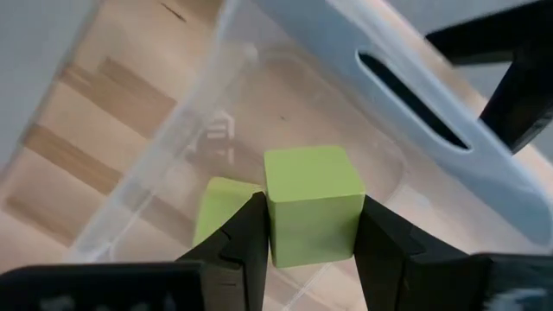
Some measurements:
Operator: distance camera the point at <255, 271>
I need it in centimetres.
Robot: ~7.9 cm
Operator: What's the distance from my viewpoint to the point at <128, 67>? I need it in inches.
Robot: ~6.0 in
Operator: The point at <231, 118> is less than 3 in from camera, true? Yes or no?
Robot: No
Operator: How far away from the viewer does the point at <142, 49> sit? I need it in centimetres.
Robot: ~15.0 cm
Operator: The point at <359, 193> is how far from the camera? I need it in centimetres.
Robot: ~8.2 cm
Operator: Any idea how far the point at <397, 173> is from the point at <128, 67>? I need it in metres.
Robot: ~0.169 m
